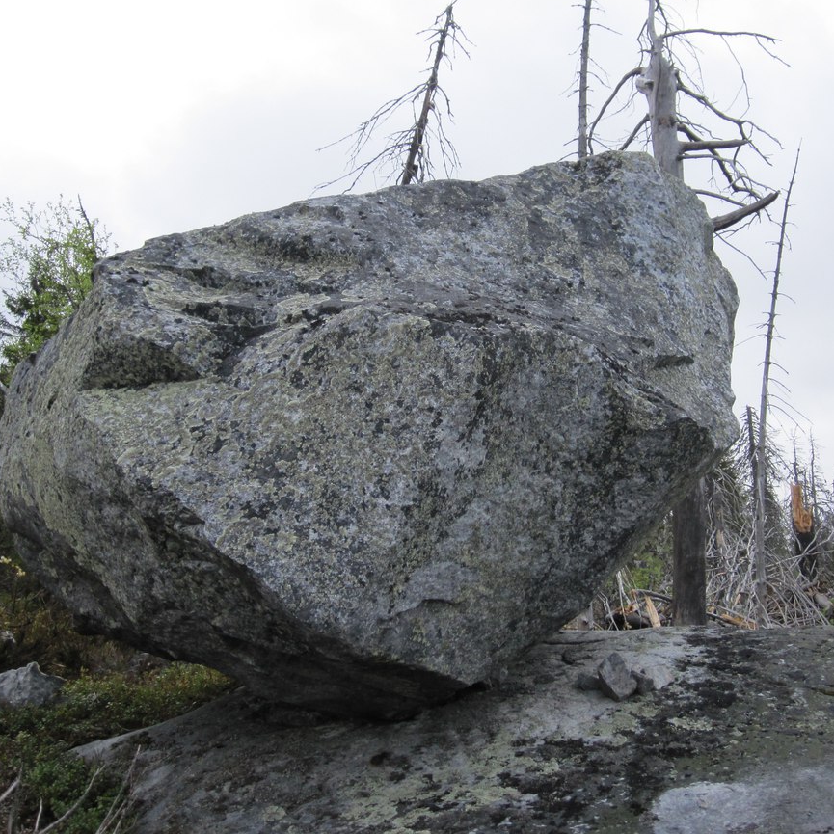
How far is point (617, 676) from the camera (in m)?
4.86
